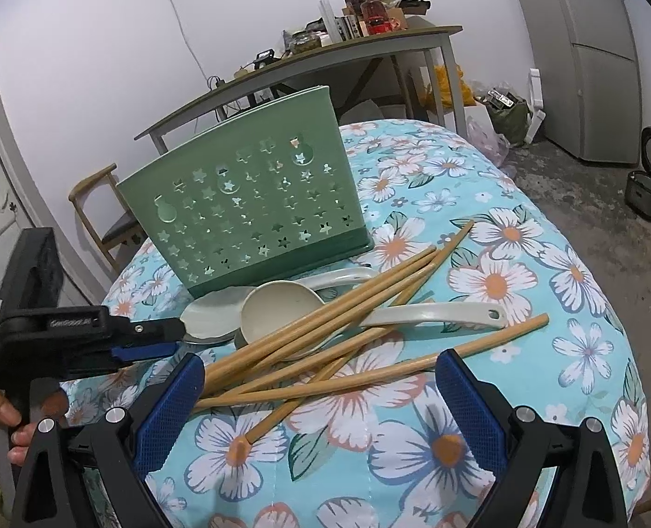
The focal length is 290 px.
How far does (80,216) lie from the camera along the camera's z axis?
948mm

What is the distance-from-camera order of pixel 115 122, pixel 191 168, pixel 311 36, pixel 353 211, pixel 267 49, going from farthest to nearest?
pixel 267 49 > pixel 115 122 > pixel 311 36 > pixel 353 211 > pixel 191 168

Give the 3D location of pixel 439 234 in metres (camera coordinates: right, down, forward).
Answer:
(0.098, -0.026, 0.233)

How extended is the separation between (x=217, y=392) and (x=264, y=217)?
13.7 centimetres

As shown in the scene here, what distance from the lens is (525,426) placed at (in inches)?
2.25

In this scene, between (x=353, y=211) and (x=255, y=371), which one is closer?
(x=255, y=371)

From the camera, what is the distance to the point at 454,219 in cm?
24.0

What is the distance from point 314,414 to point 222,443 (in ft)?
0.201

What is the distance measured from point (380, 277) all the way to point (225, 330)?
12.4cm

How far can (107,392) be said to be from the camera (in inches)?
7.64

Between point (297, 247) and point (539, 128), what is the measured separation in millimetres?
2167

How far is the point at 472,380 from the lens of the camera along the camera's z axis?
0.276 feet

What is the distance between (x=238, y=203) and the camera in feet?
0.710

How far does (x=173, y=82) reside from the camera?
5.274 feet

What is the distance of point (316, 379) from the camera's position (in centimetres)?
16.0

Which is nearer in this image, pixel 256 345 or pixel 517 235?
pixel 256 345

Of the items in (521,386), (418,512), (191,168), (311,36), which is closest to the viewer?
(418,512)

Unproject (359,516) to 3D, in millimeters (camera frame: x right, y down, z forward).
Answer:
(17, 118, 95)

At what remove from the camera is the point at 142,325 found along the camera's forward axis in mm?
166

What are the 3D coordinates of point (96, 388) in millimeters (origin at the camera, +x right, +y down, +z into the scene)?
(-232, 123, 201)

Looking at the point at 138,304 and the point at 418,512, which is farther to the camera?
the point at 138,304

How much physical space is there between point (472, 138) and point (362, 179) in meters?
1.261

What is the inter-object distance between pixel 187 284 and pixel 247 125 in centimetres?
15.7
